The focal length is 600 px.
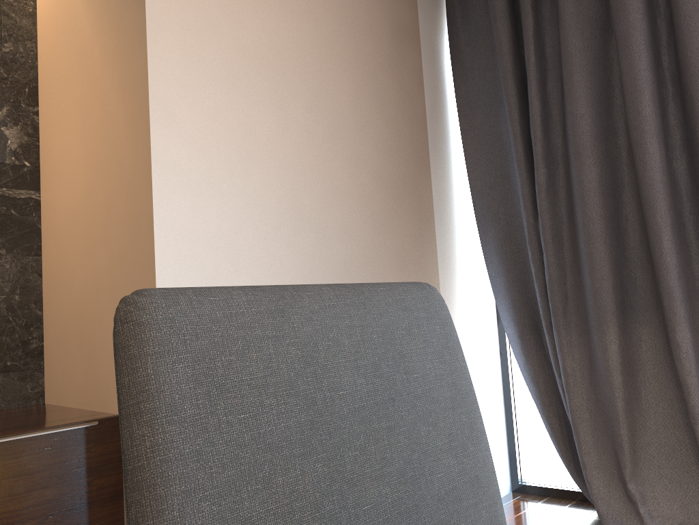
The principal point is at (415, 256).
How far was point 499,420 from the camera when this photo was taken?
9.75 ft

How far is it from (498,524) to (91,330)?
176cm

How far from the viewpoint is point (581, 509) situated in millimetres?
2661

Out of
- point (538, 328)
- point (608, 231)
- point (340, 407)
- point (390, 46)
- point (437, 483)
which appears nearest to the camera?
point (340, 407)

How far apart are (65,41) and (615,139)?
2.15 m

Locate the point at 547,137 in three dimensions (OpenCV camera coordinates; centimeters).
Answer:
(59, -53, 266)

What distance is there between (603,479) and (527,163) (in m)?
1.36

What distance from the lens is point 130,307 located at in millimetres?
440

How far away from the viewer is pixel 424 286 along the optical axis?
0.68 m

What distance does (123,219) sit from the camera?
1.80 metres

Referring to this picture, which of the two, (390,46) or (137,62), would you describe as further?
(390,46)

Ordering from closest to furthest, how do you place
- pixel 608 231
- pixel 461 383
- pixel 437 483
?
pixel 437 483
pixel 461 383
pixel 608 231

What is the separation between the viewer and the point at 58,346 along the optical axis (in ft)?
7.12

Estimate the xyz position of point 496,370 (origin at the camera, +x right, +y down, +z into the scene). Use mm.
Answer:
(405, 571, 3005)

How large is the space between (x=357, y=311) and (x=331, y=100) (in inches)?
72.3

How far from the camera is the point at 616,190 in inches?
97.6

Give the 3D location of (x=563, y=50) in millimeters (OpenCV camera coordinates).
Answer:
(632, -876, 2563)

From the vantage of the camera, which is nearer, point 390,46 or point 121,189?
point 121,189

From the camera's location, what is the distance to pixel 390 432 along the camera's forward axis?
1.81 feet

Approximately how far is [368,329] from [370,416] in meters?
0.08

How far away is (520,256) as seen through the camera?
2.85 metres

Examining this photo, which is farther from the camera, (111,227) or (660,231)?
(660,231)

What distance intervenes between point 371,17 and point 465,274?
122 centimetres
